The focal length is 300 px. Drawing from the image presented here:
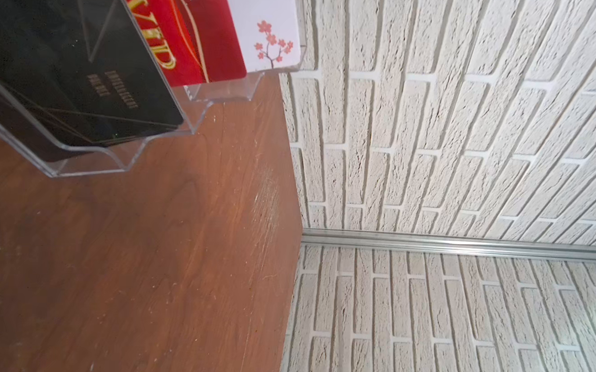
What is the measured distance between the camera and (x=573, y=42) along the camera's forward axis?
41.0 centimetres

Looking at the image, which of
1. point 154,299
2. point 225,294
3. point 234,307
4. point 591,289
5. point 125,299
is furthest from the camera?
point 591,289

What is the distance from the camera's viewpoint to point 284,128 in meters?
0.559

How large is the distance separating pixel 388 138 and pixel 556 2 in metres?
0.299

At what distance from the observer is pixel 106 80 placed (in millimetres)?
125

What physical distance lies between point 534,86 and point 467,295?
46.2 centimetres

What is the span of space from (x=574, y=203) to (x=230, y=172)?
752 mm

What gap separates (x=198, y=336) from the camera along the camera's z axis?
0.274m

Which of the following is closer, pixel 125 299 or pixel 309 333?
pixel 125 299

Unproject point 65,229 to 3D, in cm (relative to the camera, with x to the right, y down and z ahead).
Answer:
(-10.5, 2.0, 15.5)

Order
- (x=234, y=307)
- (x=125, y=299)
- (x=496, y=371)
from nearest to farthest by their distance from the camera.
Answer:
1. (x=125, y=299)
2. (x=234, y=307)
3. (x=496, y=371)

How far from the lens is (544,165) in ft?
1.822

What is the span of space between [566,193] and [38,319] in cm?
83.5

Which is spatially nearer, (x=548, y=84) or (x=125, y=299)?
(x=125, y=299)

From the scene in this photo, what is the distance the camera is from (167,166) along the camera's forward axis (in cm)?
23.1

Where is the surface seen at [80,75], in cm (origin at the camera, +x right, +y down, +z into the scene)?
(-7.4, -3.5, 12.2)

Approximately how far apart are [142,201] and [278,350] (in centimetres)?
47.2

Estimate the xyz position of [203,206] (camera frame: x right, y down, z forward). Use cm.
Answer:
(-8.1, 1.9, 28.2)

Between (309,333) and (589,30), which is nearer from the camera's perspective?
(589,30)

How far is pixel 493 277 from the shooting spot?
0.699 m

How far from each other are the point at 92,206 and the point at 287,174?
17.20 inches

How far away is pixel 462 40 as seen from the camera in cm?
44.5

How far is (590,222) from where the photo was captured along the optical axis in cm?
64.1
